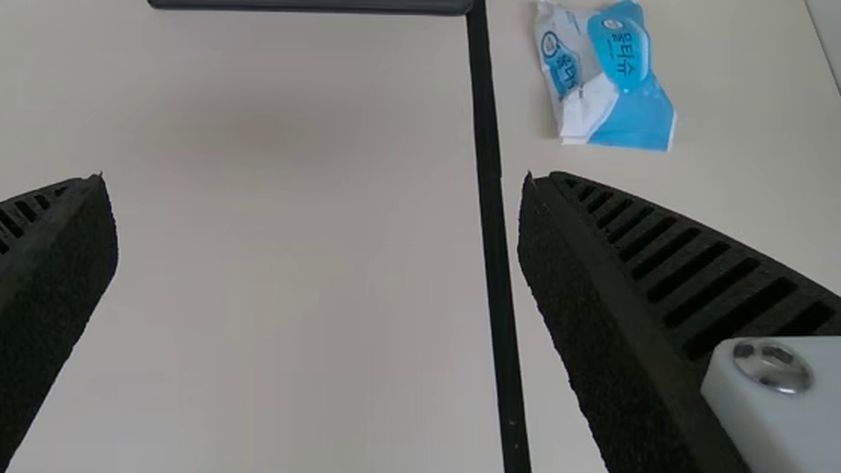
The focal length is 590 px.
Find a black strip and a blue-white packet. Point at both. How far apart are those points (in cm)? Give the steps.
Black strip: at (501, 345), depth ≈ 41.6 cm
Blue-white packet: at (608, 97), depth ≈ 44.9 cm
Difference across the image ≈ 20.0 cm
Depth difference = 44.9 - 41.6 = 3.3 cm
Total distance = √(difference across the image² + depth difference²) = √(20.0² + 3.3²) = 20.3 cm
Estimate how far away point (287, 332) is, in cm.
42.0
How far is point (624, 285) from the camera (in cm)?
8.0
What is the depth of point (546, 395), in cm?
40.3
